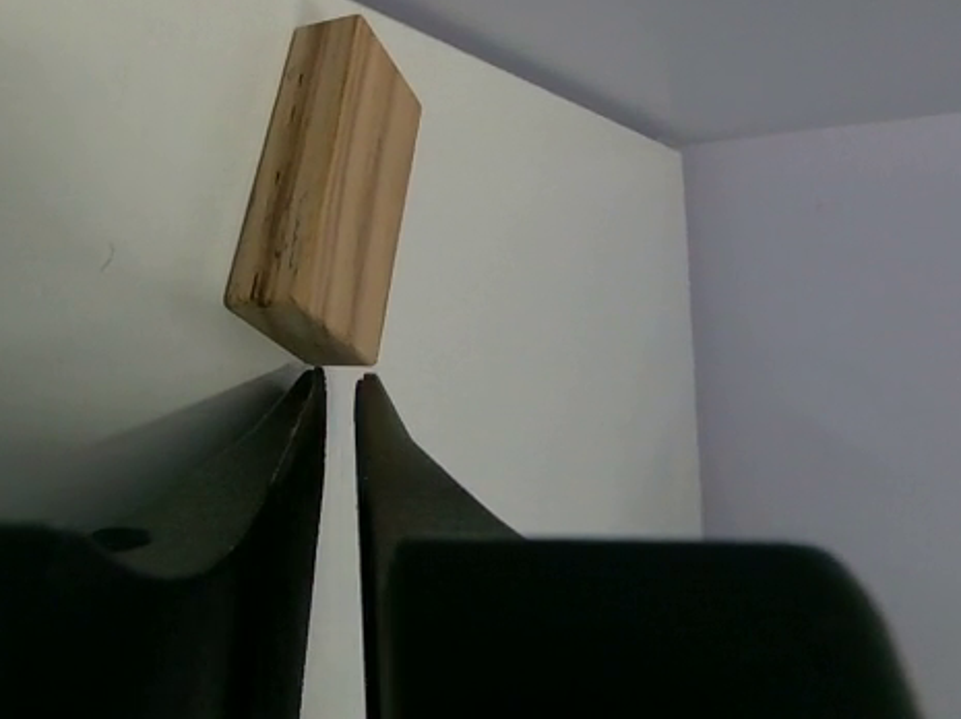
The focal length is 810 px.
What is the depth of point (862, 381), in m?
0.648
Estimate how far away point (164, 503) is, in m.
0.086
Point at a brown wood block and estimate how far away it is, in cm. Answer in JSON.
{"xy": [315, 259], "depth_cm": 13.7}
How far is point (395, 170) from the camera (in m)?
0.169
